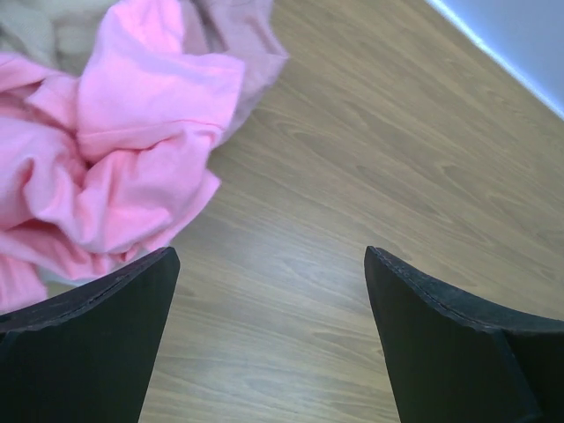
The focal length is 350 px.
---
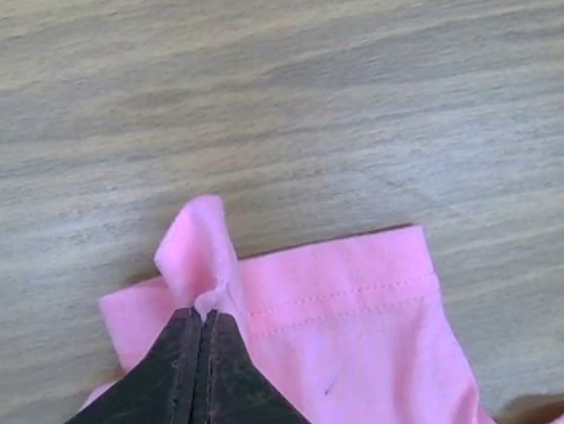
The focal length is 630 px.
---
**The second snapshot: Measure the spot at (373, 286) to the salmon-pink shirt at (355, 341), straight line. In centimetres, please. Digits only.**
1.8

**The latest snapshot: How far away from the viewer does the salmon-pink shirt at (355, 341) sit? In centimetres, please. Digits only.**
19.3

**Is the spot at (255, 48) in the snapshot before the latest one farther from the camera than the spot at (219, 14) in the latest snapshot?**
Yes.

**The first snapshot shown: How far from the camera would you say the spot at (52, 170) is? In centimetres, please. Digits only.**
19.9

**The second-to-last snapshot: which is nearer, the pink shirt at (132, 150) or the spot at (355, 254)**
pink shirt at (132, 150)

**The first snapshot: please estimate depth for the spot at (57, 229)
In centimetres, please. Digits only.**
21.9

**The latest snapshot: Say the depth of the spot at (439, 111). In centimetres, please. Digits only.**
19.6

